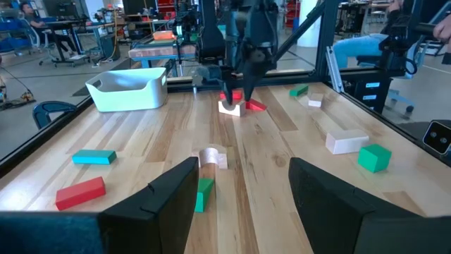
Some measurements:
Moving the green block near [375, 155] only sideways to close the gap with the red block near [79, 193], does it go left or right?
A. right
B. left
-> B
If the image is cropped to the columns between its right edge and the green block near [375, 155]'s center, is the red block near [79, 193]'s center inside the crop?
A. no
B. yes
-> A
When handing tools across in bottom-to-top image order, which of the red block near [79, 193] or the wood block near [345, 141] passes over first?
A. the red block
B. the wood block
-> A
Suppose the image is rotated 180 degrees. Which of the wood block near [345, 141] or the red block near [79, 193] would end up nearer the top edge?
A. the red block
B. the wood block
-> A
